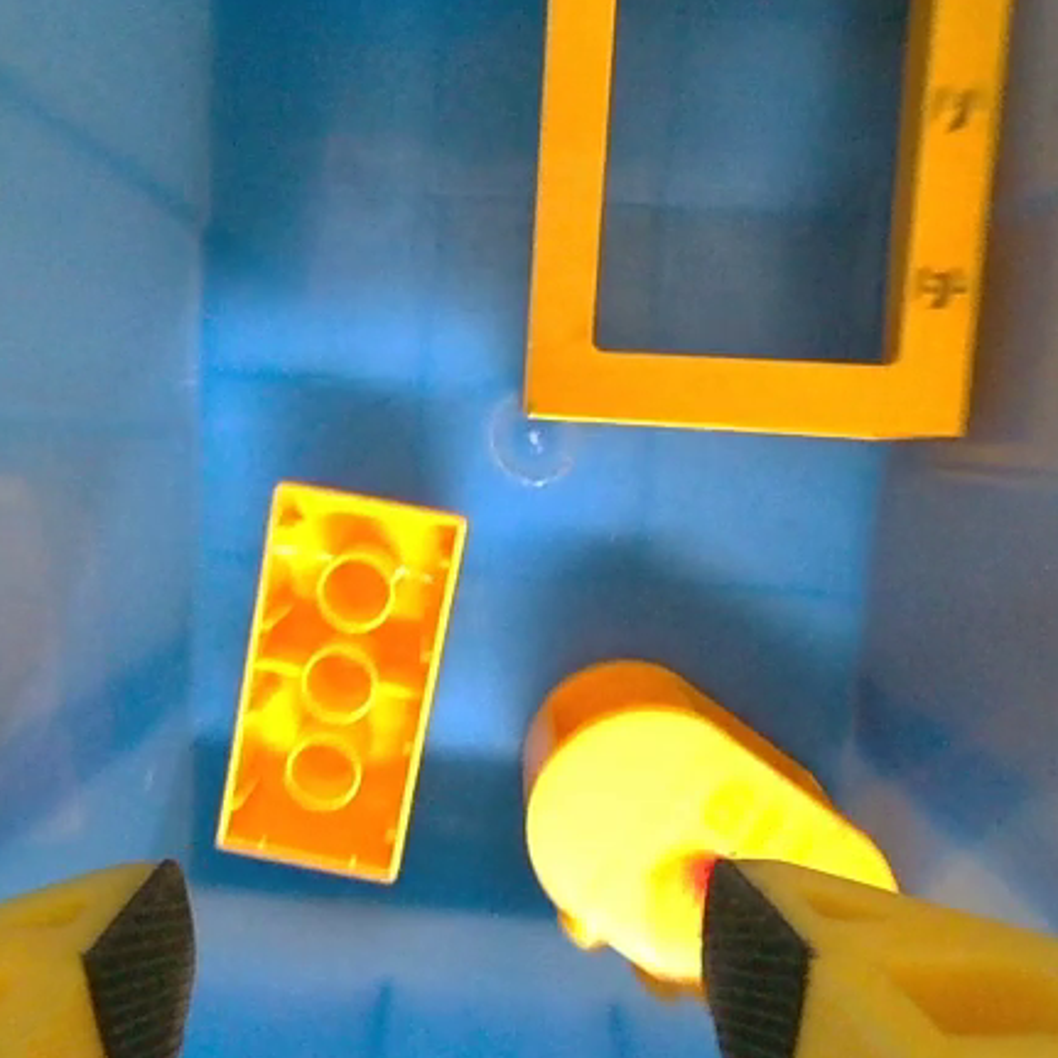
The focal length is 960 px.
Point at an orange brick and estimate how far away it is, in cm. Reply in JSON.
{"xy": [339, 678], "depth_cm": 16.1}
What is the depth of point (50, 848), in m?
0.131
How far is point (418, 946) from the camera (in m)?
0.178
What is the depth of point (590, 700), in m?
0.162
